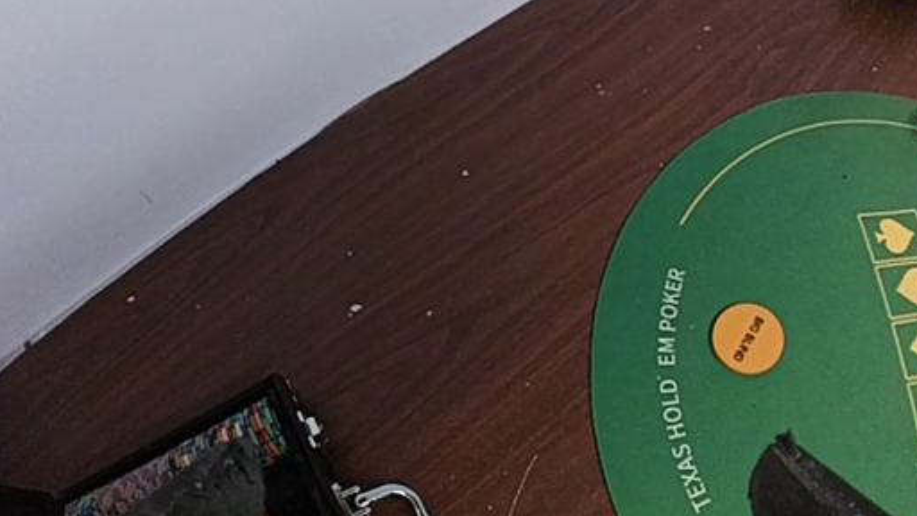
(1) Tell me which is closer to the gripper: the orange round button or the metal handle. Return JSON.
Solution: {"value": "metal handle"}
